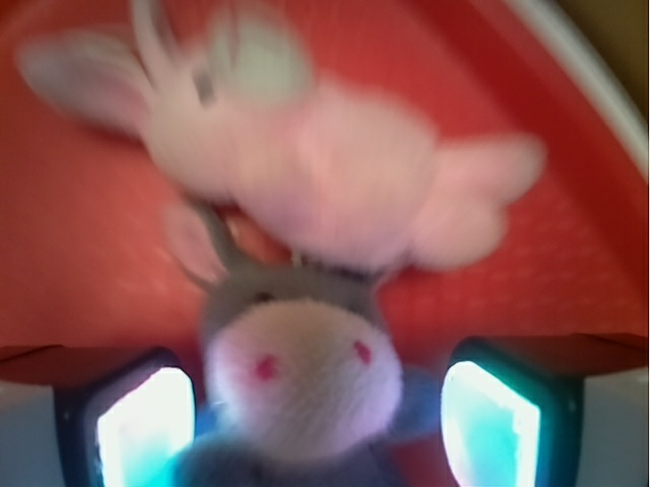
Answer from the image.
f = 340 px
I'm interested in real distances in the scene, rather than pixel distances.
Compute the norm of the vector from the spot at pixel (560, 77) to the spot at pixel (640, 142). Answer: I'd say 7 cm.
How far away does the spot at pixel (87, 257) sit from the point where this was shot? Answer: Somewhere near 8 cm.
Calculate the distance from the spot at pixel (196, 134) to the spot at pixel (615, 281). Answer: 14 cm
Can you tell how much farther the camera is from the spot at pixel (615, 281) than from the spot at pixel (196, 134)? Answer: The spot at pixel (615, 281) sits 4 cm further back.
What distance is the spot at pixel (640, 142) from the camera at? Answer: The spot at pixel (640, 142) sits about 12 cm away.
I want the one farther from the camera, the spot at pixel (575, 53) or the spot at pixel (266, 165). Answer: The spot at pixel (575, 53), by depth.
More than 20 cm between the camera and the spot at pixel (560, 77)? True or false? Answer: false
